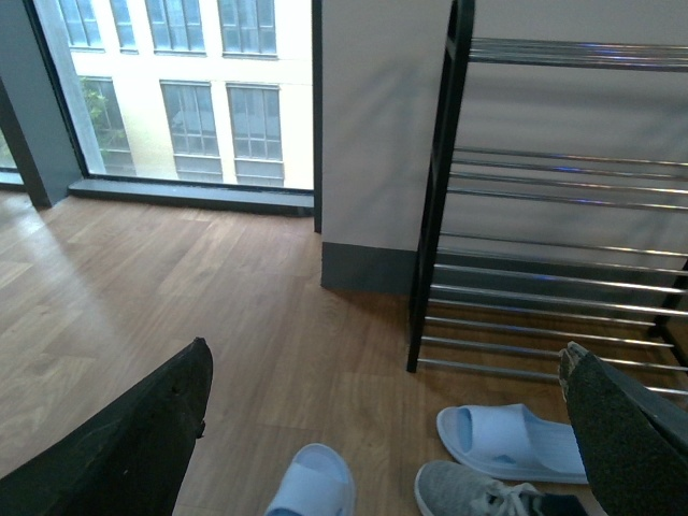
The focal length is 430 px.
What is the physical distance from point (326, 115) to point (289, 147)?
82.1 centimetres

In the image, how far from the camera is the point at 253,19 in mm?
1327

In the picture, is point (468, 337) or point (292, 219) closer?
point (468, 337)

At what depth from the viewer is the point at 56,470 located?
0.199ft

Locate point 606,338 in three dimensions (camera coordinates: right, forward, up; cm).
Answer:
(47.5, 76.7, -13.4)

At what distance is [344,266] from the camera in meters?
0.916

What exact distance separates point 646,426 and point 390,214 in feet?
2.428

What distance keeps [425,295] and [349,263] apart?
0.279m

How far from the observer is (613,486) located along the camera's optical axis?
8.1 cm

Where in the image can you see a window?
(195, 87)

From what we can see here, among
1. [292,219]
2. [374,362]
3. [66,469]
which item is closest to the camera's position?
[66,469]

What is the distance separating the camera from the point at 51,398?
0.694 metres

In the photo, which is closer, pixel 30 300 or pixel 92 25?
pixel 30 300

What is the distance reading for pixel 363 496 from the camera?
57.1cm

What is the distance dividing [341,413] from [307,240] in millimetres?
571

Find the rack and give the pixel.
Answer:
[559, 247]

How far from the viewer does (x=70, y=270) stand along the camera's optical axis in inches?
39.74

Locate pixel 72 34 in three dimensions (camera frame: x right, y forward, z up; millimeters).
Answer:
(-867, 1359, 733)

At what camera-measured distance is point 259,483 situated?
0.580 meters
